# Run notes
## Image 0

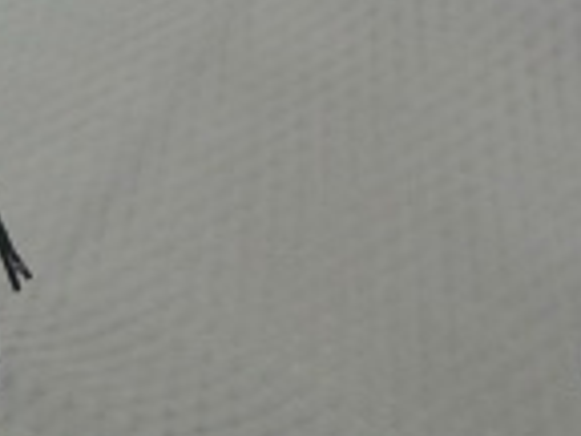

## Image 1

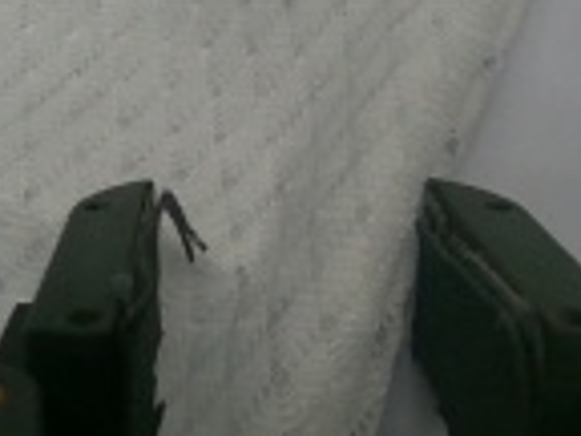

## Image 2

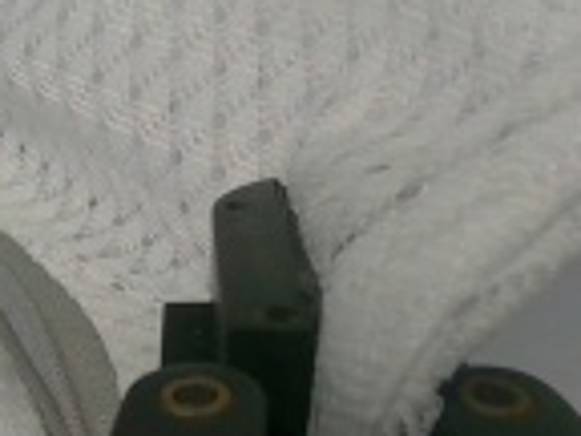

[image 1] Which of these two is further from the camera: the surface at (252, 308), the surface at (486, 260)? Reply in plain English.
Looks like the surface at (252, 308).
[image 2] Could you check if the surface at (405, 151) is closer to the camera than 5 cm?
No.
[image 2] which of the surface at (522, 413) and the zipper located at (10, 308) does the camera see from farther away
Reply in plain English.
The zipper located at (10, 308) is deeper.
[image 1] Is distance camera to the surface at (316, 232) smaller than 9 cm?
No.
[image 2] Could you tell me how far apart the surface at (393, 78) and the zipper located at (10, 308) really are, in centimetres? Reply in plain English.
roughly 8.1 cm
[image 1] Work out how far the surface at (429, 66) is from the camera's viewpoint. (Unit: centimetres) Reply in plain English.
12.2 cm, roughly.
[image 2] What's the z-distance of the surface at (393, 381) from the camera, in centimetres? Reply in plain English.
Its depth is about 7.8 cm.
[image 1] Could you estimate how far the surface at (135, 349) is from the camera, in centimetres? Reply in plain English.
It's 7.6 cm away.
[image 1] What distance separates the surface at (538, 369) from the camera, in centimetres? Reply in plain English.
Estimated at 7.2 cm.
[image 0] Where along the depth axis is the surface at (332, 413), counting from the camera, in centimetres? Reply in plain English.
I'd say 18.9 cm.
